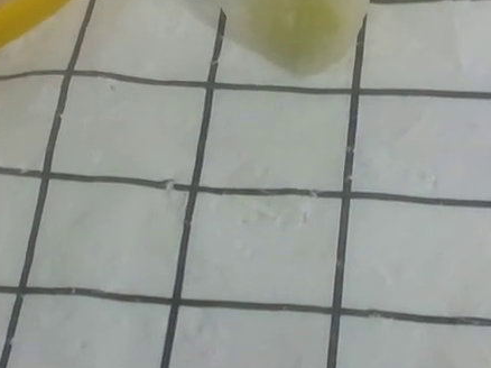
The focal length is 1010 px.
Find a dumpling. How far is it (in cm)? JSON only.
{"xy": [294, 7], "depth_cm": 32.6}
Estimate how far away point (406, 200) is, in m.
0.310
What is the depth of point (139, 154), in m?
0.326
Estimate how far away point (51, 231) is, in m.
0.316
